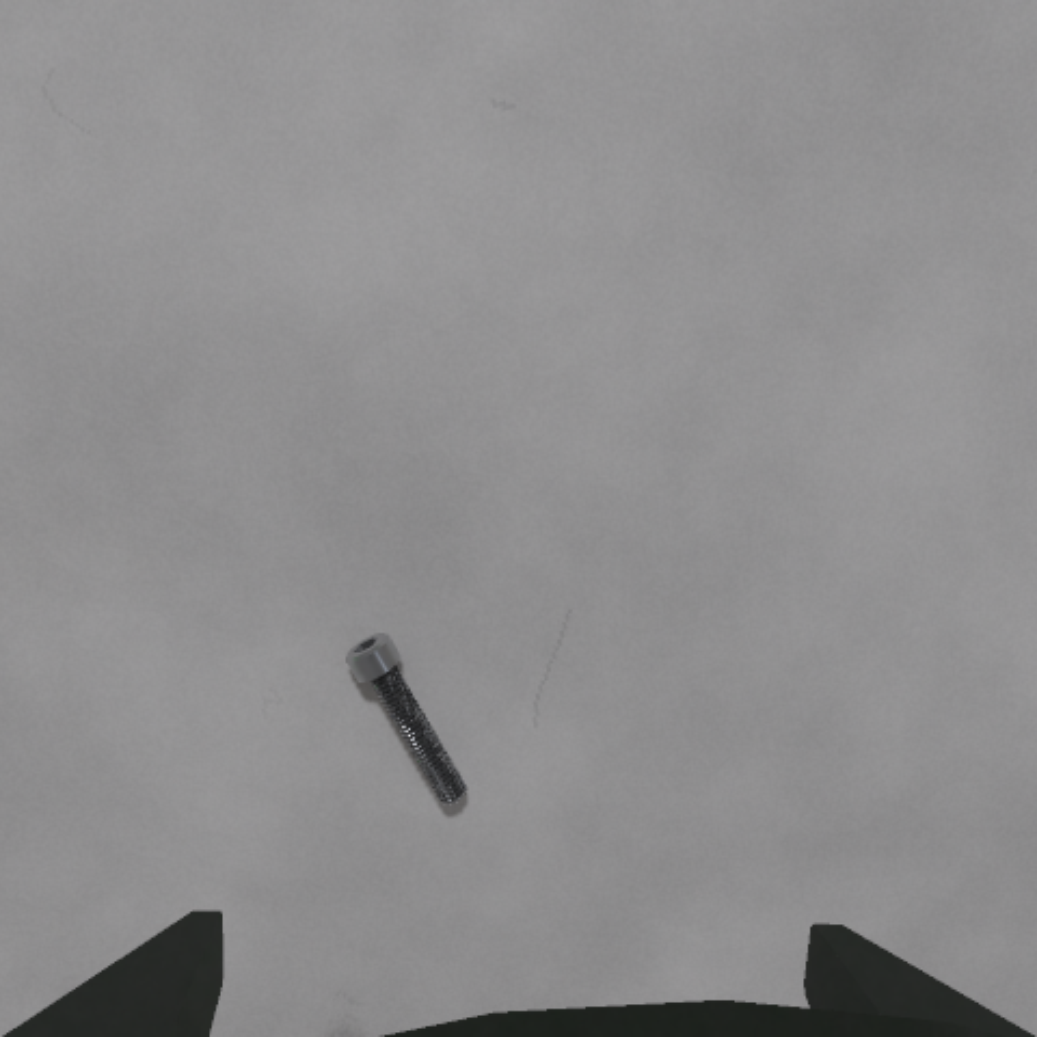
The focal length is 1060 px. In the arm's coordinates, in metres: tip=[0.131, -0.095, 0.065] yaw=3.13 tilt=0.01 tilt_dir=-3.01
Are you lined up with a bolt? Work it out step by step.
Bolt: at (407, 714)
Where the gripper would land: (469, 628)
Offset right in the picture ≈ -0.012 m
Offset up in the picture ≈ -0.015 m
Picture right, in the arm's axes = (cos(yaw), sin(yaw)) = (cos(3.13), sin(3.13)) = (-1.000, 0.012)
Picture up, in the arm's axes = (-sin(yaw), cos(yaw)) = (-0.012, -1.000)
Move = offset right × picture right + offset up × picture up = -0.012 × (-1.000, 0.012) + (-0.015) × (-0.012, -1.000) = (0.012, 0.015) m
Target = tip + move = (0.131, -0.095) + (0.012, 0.015) = (0.143, -0.080) m
Length of the move = √(0.012² + 0.015²) = 0.019 m
Lined up (within 0.02 m)? 0.019 < 0.02, so yes
